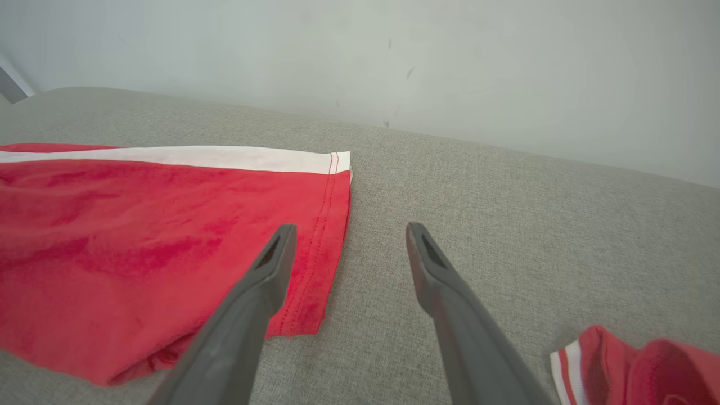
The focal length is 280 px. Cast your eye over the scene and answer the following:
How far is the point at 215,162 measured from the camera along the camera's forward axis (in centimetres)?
21.3

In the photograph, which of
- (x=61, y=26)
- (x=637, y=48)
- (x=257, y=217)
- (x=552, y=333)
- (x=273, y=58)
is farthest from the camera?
(x=61, y=26)

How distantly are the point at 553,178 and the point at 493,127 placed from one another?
0.19 meters

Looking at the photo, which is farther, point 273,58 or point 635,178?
point 273,58

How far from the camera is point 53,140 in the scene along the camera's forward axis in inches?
10.95

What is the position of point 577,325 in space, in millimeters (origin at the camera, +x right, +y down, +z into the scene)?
(121, 69, 149)

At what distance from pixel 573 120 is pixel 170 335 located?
47.1 cm

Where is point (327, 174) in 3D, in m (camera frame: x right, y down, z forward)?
(-0.024, -0.020, 0.209)

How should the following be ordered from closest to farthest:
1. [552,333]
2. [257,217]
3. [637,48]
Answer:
1. [552,333]
2. [257,217]
3. [637,48]

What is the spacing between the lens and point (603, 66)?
30.6 centimetres

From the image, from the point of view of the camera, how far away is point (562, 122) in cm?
36.7

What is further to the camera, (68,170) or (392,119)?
(392,119)

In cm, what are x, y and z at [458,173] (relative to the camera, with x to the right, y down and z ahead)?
(8.4, -2.4, 23.7)

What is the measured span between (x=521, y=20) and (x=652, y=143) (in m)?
0.24

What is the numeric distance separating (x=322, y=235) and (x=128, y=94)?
15.30 inches

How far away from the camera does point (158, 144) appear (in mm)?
262

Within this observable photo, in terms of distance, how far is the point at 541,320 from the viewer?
0.496 ft

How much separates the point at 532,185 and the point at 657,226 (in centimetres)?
9.3

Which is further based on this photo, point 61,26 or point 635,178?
point 61,26

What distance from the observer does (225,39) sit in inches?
17.29

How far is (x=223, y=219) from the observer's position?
0.598ft

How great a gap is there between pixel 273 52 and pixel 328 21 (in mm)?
110

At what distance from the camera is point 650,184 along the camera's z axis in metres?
0.24
